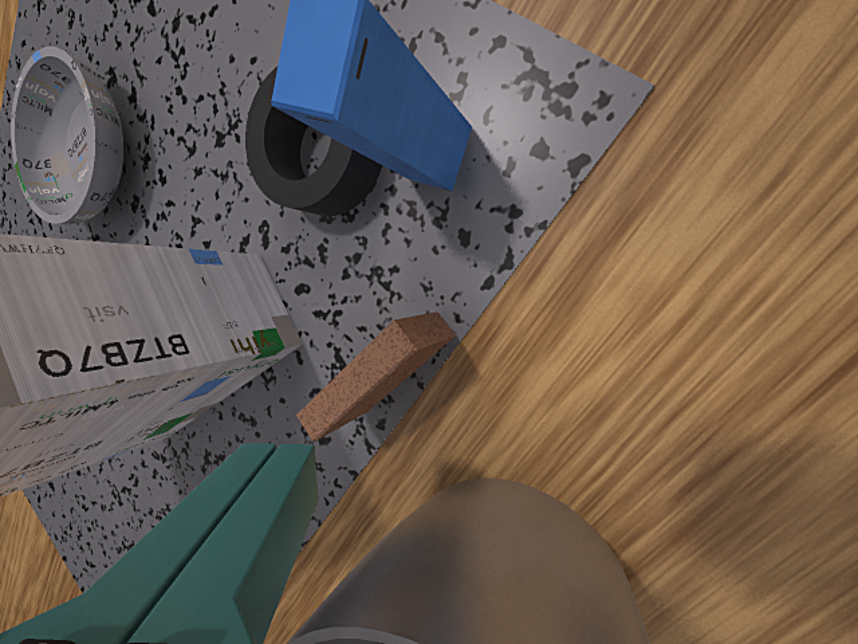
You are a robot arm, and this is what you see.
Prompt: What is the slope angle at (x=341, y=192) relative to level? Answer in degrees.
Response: 89

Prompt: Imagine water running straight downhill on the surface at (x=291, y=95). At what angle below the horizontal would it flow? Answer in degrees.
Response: 0

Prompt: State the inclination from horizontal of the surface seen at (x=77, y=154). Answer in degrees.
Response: 0

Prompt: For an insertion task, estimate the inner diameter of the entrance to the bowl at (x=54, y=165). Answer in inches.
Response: 3.1

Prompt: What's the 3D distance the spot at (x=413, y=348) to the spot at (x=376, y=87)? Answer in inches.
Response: 2.5

